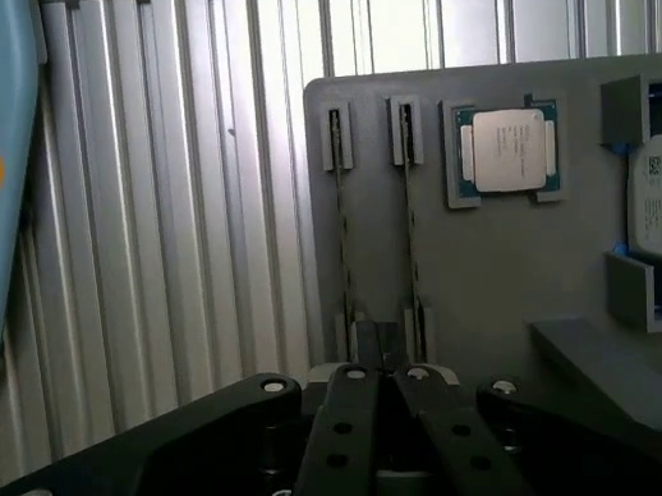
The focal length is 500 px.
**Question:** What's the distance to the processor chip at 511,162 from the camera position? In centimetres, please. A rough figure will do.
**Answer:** 26 cm

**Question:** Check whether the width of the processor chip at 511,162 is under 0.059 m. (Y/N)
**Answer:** Y

